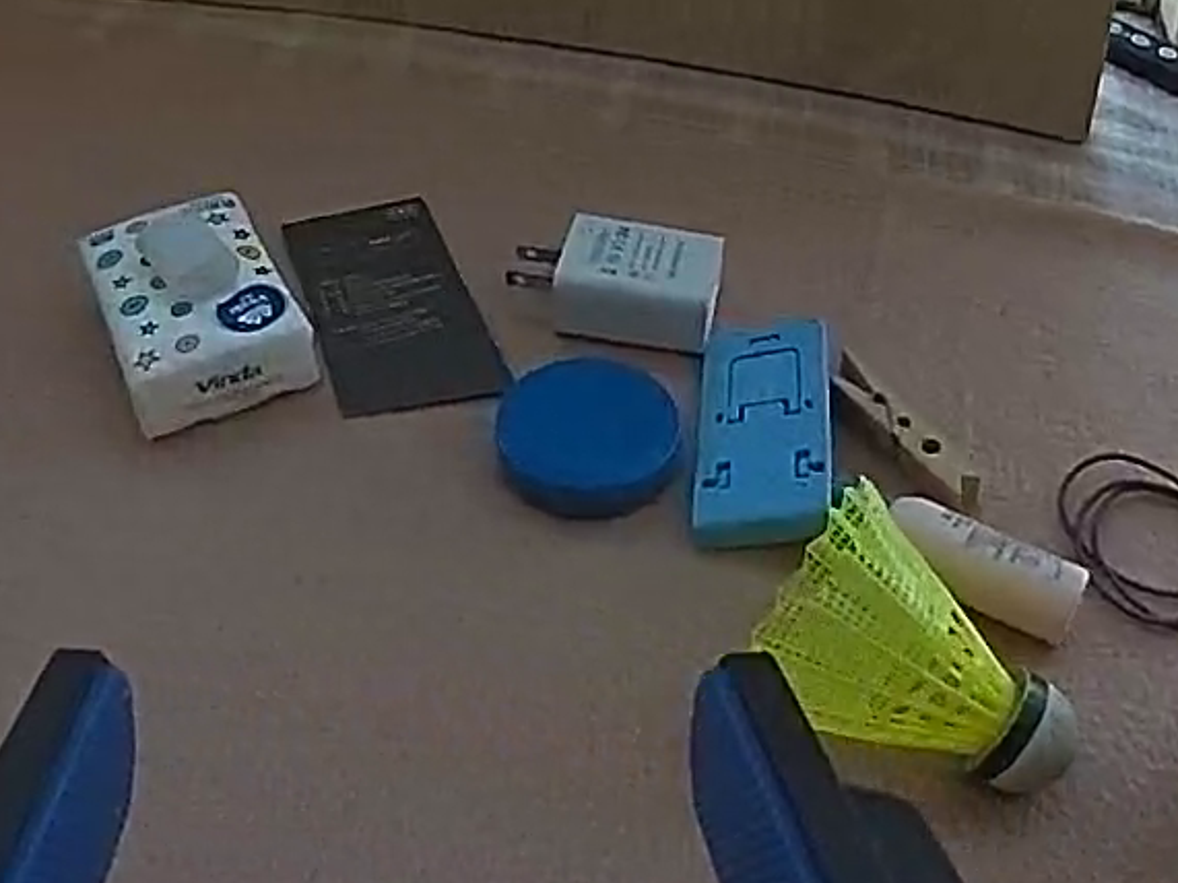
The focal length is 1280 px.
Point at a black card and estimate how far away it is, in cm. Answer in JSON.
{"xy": [405, 341], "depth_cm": 38.4}
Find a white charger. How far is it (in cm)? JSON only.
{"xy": [634, 285], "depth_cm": 36.3}
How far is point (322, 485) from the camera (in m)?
0.345
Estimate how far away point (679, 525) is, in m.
0.325
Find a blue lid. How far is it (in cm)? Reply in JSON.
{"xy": [589, 434], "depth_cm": 33.6}
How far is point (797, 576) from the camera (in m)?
0.281
